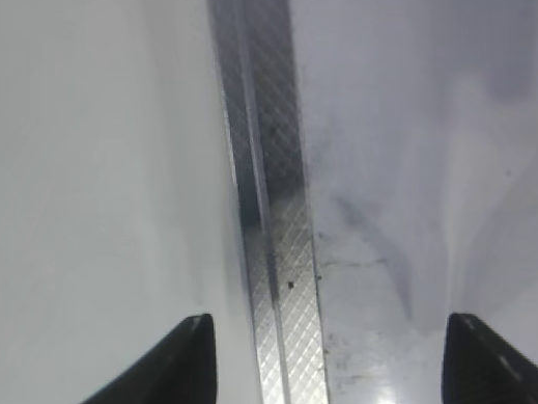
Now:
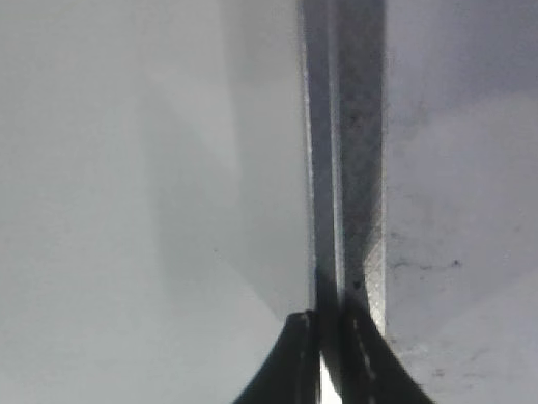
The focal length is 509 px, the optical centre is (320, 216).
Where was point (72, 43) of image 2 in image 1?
[18, 70]
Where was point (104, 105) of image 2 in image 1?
[48, 125]
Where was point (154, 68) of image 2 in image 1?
[94, 90]
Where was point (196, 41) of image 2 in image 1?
[131, 65]
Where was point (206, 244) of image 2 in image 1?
[149, 251]
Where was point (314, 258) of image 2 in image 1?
[249, 259]
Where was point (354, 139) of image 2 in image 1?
[278, 149]
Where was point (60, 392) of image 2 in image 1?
[15, 399]
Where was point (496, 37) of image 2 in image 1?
[398, 56]
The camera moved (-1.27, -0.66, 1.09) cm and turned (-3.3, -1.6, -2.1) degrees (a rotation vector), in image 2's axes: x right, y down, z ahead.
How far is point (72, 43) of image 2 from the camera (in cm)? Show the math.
Match in image 1: (18, 70)
Lens distortion: small
Without the rotation = (18, 70) rotated by (3.3, 1.6, 2.1) degrees = (38, 29)
Disparity in x = 38 - 72 = -34 px
Pixels from centre = 38 - 320 = -282 px
Depth = (focal length * move right - pixels from centre * move ahead) / disparity = (509 * (-1.27) - (-282) * 1.09) / (-34) = (-646.43 - (-307.38)) / (-34) = -339.05 / (-34) = 10.0 cm
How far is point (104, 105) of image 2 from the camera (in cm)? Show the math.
Match in image 1: (48, 125)
Lens distortion: small
Without the rotation = (48, 125) rotated by (3.3, 1.6, 2.1) degrees = (67, 86)
Disparity in x = 67 - 104 = -37 px
Pixels from centre = 67 - 320 = -253 px
Depth = (focal length * move right - pixels from centre * move ahead) / disparity = (509 * (-1.27) - (-253) * 1.09) / (-37) = (-646.43 - (-275.77)) / (-37) = -370.66 / (-37) = 10.0 cm
